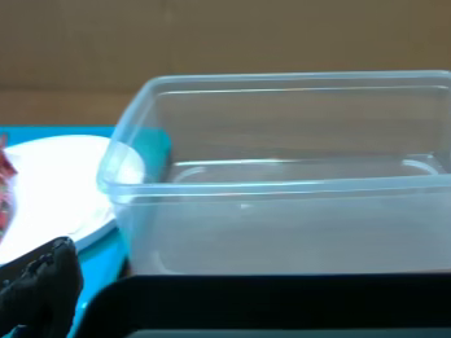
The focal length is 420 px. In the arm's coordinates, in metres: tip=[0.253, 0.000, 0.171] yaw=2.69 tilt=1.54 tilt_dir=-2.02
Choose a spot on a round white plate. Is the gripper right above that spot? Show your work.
Round white plate: at (62, 206)
Where the gripper would land: below the picture
Error right in the picture ≈ -0.204 m
Error up in the picture ≈ 0.237 m
Picture right, in the arm's axes = (cos(yaw), sin(yaw)) = (cos(2.69), sin(2.69)) = (-0.900, 0.436)
Picture up, in the arm's axes = (-sin(yaw), cos(yaw)) = (-0.436, -0.900)
Move = error right · picture right + error up · picture up = -0.204 · (-0.900, 0.436) + 0.237 · (-0.436, -0.900) = (0.080, -0.302) m
New position = tip + move = (0.253, 0.000) + (0.080, -0.302) = (0.333, -0.302) m
Length of the move = √(0.080² + (-0.302)²) = 0.312 m
Lined up (within 0.02 m)? 0.312 ≥ 0.02, so no
